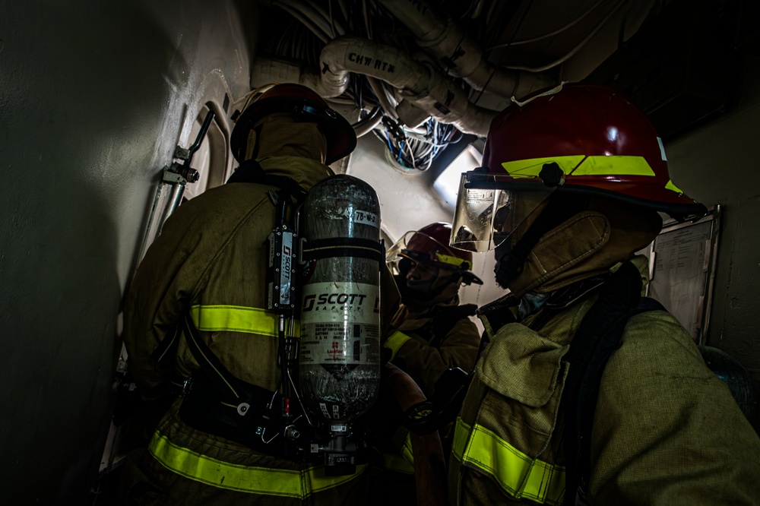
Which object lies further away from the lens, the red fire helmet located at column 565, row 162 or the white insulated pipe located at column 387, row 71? The white insulated pipe
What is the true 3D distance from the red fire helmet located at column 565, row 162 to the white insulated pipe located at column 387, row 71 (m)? 0.928 meters
